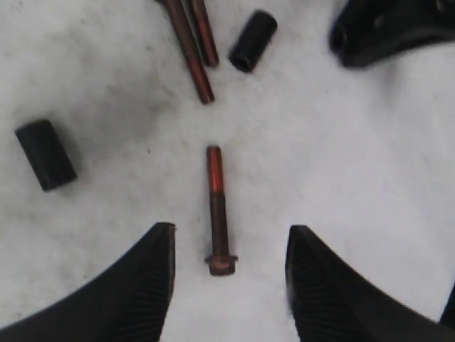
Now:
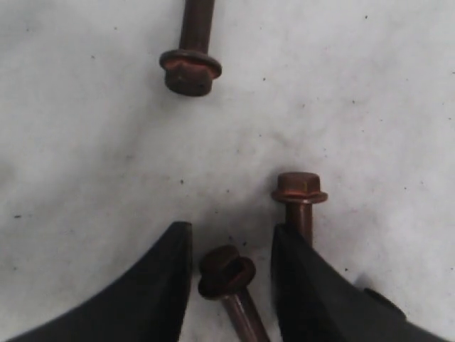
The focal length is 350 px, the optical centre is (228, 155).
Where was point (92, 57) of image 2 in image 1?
out of view
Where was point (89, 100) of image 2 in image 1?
out of view
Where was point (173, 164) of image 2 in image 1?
out of view
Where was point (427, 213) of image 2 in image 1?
out of view
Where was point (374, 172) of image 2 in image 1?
out of view
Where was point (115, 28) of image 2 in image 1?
out of view
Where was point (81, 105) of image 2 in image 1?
out of view
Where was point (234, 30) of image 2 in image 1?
out of view
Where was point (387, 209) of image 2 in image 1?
out of view
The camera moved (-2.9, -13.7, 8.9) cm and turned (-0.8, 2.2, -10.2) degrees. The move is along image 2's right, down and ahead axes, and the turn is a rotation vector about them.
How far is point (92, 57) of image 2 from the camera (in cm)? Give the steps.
Match in image 1: out of view, so can't triangulate
Estimated depth ≈ 10.8 cm
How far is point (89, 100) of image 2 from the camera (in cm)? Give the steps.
Match in image 1: out of view, so can't triangulate
Estimated depth ≈ 10.8 cm
